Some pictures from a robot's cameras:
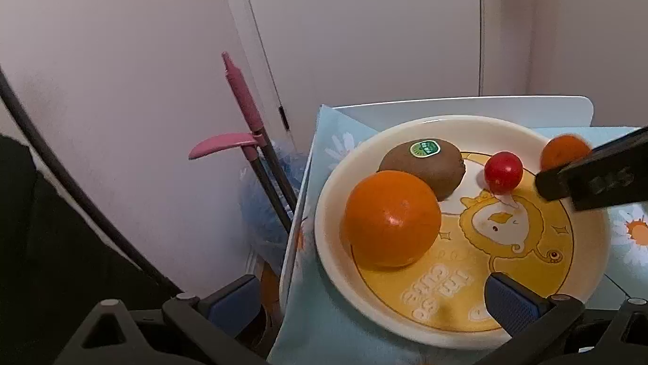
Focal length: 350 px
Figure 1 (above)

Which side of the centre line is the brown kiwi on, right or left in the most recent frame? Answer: right
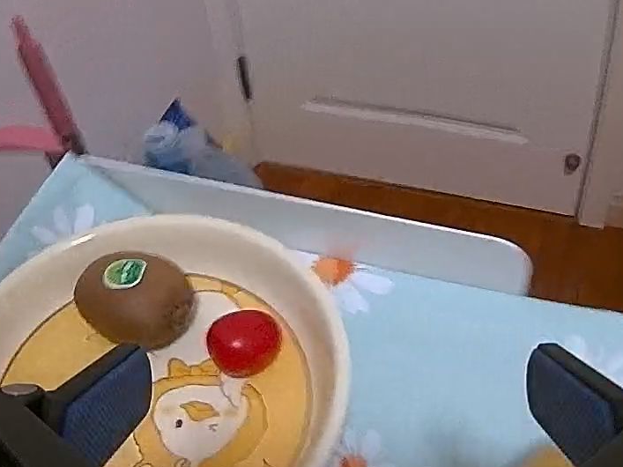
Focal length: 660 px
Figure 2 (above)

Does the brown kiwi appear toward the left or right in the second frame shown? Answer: left
